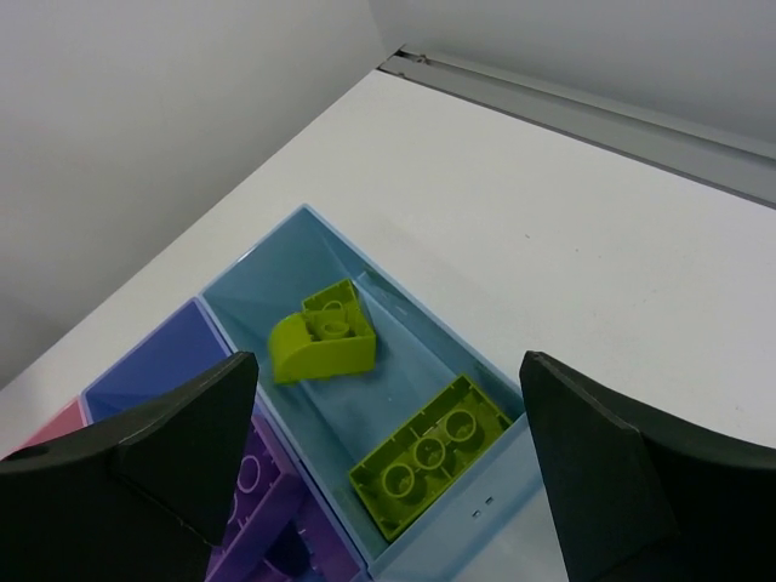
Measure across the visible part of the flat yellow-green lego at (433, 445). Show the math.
True size ≈ 6.3 cm
Edges: (367, 511), (486, 395)
Apparent size = √((486 - 367)² + (511 - 395)²) = 166 px
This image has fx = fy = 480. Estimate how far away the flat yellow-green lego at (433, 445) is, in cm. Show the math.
Depth = focal length × true size / apparent size = 480 × 6.3 / 166 = 18.2 cm
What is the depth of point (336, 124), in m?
0.421
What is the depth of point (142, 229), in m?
0.482
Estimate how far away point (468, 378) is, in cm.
19.5
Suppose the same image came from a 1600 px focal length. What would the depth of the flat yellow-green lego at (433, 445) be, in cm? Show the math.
Depth = focal length × true size / apparent size = 1600 × 6.3 / 166 = 60.7 cm
